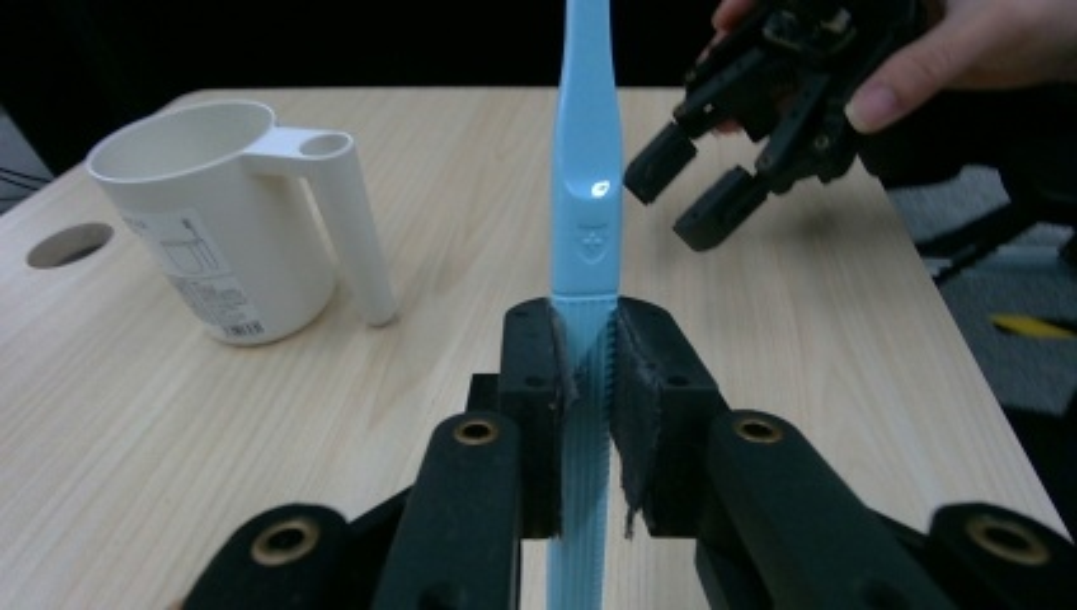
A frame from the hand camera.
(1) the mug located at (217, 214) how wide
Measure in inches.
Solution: I'd put it at 3.6 in.
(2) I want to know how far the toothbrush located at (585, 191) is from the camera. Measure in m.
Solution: I'd say 0.079 m.
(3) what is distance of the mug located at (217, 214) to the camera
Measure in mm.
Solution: Estimated at 219 mm.
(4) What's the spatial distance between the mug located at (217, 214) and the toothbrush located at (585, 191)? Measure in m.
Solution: My estimate is 0.196 m.
